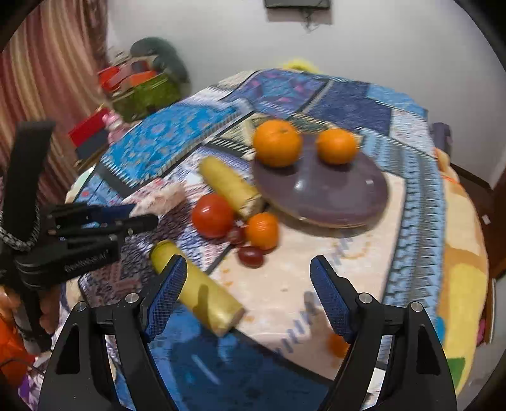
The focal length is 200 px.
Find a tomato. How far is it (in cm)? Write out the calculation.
Pixel: (211, 213)
Opposite edges: (197, 201), (227, 232)
Apparent span = √((227 - 197)² + (232 - 201)²) = 43 px
Physical span ≈ 4.5 cm
Depth = focal length · physical span / apparent span = 200 · 4.5 / 43 = 20.9 cm
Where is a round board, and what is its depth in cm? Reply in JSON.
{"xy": [315, 192], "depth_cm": 23.6}
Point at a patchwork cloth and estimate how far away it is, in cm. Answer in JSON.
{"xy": [382, 261], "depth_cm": 17.2}
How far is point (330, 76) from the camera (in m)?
0.489
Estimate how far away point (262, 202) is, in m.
0.224
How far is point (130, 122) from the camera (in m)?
1.287
